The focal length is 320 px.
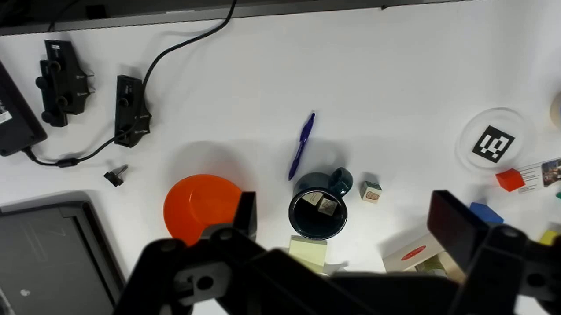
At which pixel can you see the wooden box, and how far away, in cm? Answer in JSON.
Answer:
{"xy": [415, 253], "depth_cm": 64.5}

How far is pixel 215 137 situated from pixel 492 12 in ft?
1.707

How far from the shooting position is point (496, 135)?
57.9 cm

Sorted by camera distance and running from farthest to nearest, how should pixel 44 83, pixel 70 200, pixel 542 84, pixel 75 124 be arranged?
1. pixel 70 200
2. pixel 75 124
3. pixel 44 83
4. pixel 542 84

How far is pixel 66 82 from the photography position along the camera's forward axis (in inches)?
22.98

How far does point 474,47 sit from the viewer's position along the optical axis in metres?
0.539

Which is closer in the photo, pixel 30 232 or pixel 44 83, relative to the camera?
pixel 44 83

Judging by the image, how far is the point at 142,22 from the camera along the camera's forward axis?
0.580 m

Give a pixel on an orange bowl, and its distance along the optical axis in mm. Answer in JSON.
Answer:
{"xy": [197, 202], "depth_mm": 677}

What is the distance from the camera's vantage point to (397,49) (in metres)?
0.552

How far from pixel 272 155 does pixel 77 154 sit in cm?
40.9

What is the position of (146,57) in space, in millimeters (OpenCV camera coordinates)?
(-245, -184, 596)

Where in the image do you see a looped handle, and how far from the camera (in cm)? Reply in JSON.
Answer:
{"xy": [341, 181], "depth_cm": 58.3}

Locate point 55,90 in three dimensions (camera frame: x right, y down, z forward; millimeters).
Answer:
(-401, -120, 581)

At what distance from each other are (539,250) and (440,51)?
1.693 ft

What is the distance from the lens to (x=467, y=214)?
12.8 centimetres

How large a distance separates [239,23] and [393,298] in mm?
557

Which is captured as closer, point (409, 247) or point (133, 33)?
point (133, 33)

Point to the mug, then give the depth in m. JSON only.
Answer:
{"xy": [318, 219], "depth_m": 0.621}

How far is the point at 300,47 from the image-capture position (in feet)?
1.856

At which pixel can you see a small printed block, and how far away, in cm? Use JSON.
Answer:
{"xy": [371, 192], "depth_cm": 61.0}

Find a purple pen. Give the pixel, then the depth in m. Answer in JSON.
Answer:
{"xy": [302, 146], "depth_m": 0.619}

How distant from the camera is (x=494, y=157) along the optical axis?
591mm
